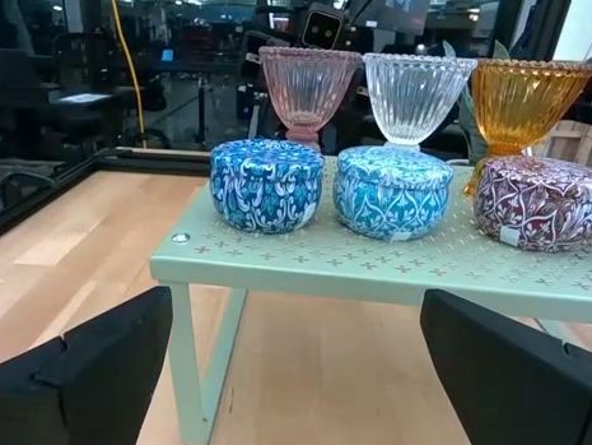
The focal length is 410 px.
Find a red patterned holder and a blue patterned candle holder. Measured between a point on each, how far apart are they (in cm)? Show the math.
Red patterned holder: at (542, 196), depth ≈ 20.0 cm
Blue patterned candle holder: at (266, 171), depth ≈ 20.0 cm
Difference across the image ≈ 13.6 cm
Depth difference = 20.0 - 20.0 = 0.0 cm
Straight-line distance = √(difference across the image² + depth difference²) = √(13.6² + 0.0²) = 13.6 cm
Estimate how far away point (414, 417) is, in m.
0.29
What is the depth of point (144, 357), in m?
0.09
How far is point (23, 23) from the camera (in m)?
2.83
